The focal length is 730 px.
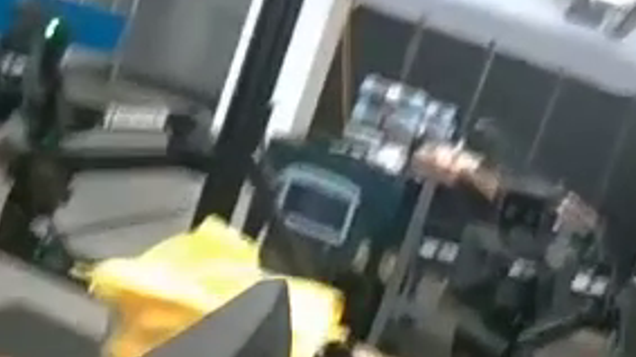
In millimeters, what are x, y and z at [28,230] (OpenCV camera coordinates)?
(-355, 64, 931)

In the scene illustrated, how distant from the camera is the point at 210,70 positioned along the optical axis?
4645mm

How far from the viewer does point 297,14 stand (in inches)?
33.12

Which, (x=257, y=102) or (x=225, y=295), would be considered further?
(x=257, y=102)

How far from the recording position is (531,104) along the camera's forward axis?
15.308 feet

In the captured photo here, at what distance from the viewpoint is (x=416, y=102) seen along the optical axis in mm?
2967

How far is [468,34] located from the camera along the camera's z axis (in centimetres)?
473.8

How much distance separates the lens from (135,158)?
1.133 meters

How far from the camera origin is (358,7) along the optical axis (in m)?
4.860

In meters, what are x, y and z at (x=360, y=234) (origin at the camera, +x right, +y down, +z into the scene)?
(0.188, 0.238, 3.068)

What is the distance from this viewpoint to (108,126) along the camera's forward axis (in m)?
1.091

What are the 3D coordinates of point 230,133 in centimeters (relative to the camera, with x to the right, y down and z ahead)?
(-9.6, -5.0, 82.9)

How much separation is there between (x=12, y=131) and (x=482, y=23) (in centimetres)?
420.2

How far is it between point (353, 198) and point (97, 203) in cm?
177.9

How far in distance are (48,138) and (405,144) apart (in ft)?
7.217

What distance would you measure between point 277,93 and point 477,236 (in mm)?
312

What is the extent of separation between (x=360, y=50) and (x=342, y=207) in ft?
6.808

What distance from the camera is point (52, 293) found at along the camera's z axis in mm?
2984

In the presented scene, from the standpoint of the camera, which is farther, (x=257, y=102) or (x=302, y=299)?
(x=257, y=102)

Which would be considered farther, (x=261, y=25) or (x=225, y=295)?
(x=261, y=25)

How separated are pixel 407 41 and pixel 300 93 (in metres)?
0.803
